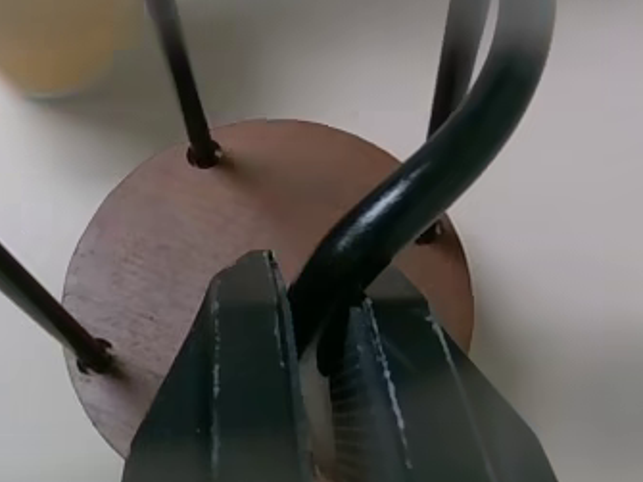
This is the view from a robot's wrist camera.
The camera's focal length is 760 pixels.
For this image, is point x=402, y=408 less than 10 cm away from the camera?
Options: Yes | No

Yes

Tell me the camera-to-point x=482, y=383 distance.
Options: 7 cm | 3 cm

7 cm

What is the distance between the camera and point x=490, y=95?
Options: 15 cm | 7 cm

7 cm

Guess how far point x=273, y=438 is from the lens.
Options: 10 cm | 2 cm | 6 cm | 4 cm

6 cm

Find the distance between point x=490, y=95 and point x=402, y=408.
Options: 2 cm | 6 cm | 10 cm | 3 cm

3 cm

